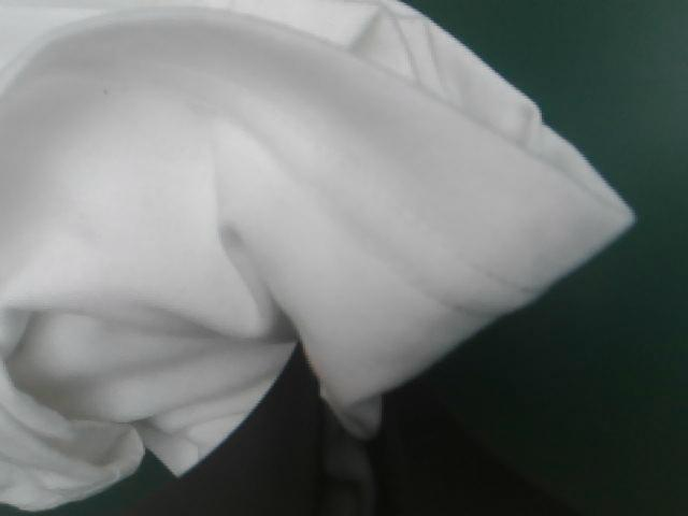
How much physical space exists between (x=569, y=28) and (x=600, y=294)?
2.01 inches

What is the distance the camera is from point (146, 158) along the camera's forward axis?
0.104 metres

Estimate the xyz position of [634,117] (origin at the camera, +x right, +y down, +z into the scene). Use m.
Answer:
(0.052, -0.021, 0.096)

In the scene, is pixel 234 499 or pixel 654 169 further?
pixel 654 169

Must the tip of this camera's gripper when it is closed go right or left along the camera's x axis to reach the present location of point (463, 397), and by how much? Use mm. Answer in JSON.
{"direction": "right", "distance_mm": 25}

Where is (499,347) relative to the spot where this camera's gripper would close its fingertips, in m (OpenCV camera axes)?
(0.032, -0.008, -0.010)

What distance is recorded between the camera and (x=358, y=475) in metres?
0.097

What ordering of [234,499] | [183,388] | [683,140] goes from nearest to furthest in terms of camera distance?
[234,499] → [683,140] → [183,388]

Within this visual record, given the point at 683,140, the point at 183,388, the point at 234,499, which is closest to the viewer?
the point at 234,499

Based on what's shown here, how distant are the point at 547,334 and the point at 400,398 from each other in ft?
0.121

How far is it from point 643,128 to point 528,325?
4.3 cm

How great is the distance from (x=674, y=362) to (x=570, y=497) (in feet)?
0.111

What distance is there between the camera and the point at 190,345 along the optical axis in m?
0.110

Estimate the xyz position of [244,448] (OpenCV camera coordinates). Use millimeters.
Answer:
(-14, 30, 74)

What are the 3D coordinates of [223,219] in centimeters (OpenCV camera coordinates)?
(-2.2, -0.3, 10.0)

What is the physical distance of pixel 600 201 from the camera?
0.099 m

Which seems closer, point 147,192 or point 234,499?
point 234,499

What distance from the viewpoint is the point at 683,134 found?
0.093m

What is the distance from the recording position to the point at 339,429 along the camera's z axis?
0.098 metres

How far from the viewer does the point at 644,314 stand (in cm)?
9.9

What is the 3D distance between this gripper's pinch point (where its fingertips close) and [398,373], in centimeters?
2.5

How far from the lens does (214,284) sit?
0.101m

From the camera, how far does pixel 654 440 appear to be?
0.098 meters

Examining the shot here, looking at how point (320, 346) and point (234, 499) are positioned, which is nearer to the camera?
point (234, 499)

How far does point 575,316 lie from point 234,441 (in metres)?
0.069

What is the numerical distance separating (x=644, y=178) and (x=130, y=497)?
17.0 centimetres
